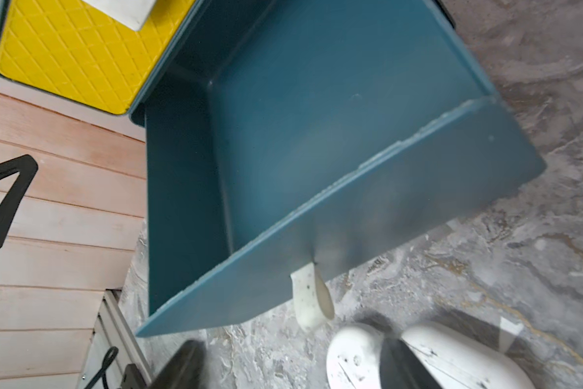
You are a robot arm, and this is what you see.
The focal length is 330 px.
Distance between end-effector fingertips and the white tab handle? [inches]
Around 1.4 in.

